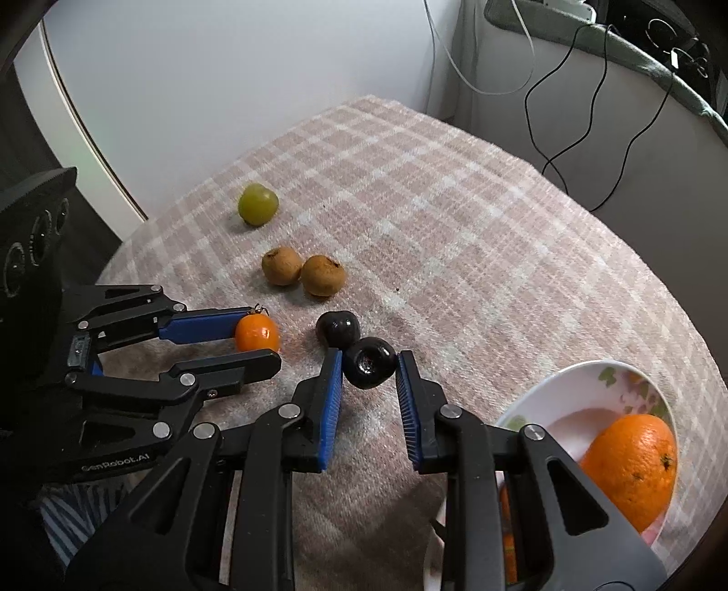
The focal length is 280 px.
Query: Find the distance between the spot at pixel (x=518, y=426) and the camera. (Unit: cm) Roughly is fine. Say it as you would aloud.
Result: ten centimetres
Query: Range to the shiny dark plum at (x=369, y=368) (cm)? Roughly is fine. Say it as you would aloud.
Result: eleven centimetres
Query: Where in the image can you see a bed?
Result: not in view
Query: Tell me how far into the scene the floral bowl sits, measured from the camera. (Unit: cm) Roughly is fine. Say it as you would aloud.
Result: eleven centimetres
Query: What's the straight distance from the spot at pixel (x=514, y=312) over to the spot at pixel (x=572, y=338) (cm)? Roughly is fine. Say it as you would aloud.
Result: five centimetres
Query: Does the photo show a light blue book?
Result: no
